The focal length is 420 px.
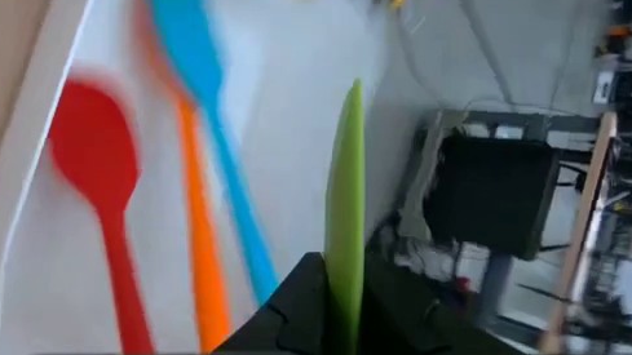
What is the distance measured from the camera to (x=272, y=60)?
0.865ft

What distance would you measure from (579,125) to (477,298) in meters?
1.04

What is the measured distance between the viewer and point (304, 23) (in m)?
0.24

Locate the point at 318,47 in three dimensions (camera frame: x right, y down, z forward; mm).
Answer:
(1, -74, 243)

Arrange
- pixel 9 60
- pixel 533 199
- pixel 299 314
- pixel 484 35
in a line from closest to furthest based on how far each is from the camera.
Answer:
pixel 299 314 → pixel 9 60 → pixel 533 199 → pixel 484 35

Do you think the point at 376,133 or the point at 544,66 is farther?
the point at 544,66

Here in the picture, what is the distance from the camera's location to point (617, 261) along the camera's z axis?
273.9cm

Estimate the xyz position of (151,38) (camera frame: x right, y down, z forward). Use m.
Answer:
(-0.084, -0.071, 0.213)

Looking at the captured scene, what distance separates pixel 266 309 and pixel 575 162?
2621 millimetres

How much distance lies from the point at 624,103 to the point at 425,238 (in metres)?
3.82

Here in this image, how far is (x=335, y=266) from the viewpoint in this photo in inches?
3.12

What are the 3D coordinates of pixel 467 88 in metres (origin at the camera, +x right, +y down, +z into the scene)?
(0.914, -0.538, 2.638)

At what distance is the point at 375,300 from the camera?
77 millimetres

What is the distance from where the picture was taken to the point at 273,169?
0.24 m

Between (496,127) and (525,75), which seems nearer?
(496,127)

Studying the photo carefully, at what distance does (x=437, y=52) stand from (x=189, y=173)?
89.47 inches

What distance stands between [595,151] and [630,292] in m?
1.22

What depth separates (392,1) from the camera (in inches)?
73.14

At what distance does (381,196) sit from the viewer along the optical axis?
209.7 cm

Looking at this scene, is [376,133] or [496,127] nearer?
[376,133]

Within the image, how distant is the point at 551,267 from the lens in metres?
2.18

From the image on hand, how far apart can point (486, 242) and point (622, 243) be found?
4.526 feet

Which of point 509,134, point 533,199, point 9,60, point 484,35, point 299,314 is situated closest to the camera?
point 299,314
